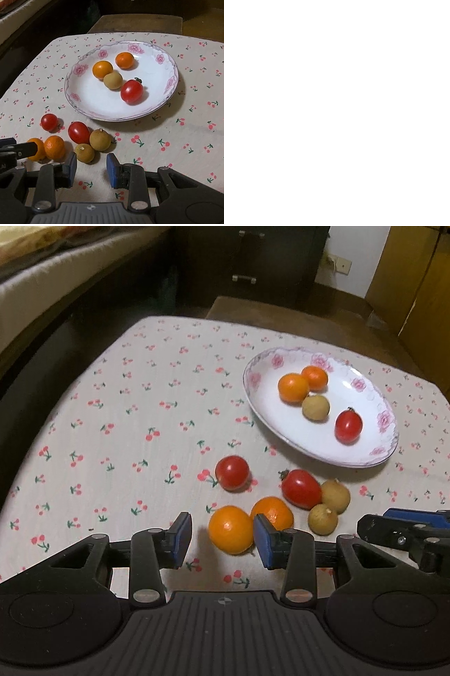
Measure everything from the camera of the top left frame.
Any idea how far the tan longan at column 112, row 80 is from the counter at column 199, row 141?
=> approx. 16.1 centimeters
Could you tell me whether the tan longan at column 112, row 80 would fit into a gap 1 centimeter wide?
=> no
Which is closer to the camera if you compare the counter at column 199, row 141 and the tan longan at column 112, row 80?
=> the counter
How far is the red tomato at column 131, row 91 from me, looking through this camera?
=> approx. 22.8 centimeters
